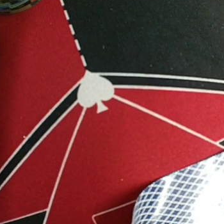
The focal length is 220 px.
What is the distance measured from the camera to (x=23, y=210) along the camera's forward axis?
0.09 meters

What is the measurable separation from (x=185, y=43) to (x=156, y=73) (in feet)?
0.06

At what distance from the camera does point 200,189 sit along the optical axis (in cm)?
8.7

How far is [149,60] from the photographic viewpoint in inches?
3.49

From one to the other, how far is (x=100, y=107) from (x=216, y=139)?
54mm

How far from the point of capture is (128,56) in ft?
0.29

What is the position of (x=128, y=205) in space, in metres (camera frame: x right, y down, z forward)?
(0.007, 0.042, 0.091)

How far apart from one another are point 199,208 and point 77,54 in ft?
0.29

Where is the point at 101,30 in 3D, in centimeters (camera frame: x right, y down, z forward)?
(-0.5, -3.5, 8.8)

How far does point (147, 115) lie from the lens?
0.09 m

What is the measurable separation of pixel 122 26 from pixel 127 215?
3.33 inches

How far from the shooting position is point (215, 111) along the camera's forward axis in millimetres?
89

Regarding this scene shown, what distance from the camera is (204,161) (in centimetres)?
8.8

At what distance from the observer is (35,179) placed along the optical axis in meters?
0.09
